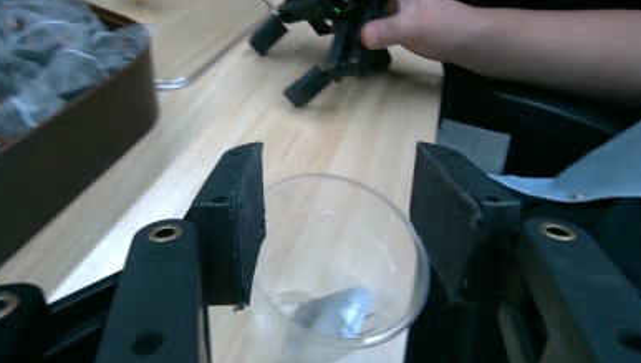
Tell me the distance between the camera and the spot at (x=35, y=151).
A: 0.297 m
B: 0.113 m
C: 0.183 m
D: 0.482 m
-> C
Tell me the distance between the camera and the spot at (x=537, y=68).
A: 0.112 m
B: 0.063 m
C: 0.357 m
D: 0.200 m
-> C
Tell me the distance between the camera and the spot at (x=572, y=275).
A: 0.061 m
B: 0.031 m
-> A
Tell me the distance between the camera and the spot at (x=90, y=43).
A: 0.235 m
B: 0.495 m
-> A
